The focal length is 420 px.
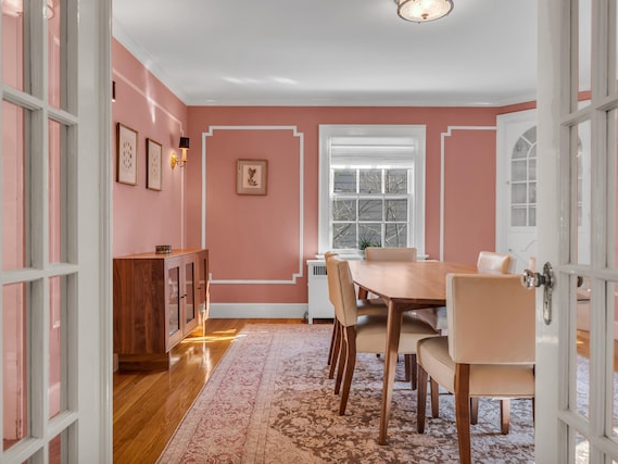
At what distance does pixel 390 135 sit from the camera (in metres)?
4.97

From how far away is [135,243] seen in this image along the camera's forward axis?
356 cm

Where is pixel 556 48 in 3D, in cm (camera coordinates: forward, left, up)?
(98, -59, 43)

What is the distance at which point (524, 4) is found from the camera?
2812mm

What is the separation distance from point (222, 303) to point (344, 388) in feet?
9.65

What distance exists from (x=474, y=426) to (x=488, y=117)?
3.82 meters

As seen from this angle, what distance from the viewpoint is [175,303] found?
3328 millimetres

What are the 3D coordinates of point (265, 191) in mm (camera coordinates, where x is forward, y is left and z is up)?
(4949, 511, 474)

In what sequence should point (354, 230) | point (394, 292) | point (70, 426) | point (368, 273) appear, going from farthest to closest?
point (354, 230) > point (368, 273) > point (394, 292) > point (70, 426)

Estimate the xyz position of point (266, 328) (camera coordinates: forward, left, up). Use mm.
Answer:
(4439, 447, -1024)

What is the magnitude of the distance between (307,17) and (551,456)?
117 inches

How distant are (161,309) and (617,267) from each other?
9.37 feet

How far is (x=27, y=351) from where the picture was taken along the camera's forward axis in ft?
2.65

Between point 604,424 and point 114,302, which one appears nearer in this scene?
point 604,424

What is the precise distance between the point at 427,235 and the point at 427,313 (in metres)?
1.93

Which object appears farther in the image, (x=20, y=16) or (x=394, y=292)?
(x=394, y=292)

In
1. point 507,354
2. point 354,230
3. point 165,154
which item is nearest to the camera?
point 507,354

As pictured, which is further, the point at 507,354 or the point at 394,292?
the point at 394,292

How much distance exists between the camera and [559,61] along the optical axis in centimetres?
97

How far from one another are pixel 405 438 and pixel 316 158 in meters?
3.49

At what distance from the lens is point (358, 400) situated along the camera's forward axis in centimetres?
254

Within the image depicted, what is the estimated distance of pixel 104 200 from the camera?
1034 millimetres

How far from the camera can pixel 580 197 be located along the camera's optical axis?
36.3 inches
